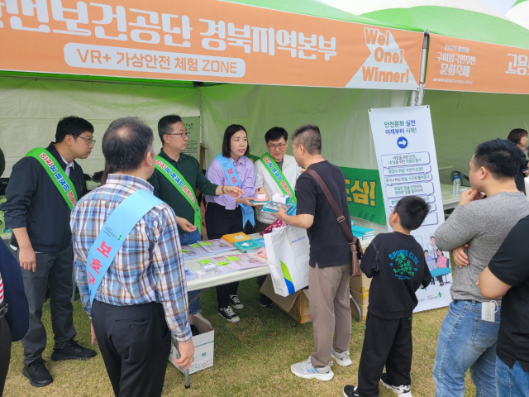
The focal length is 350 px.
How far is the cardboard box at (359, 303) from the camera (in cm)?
309.6
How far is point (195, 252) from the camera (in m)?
2.573
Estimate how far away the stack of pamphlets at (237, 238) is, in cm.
286.7
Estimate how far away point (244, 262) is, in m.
2.420
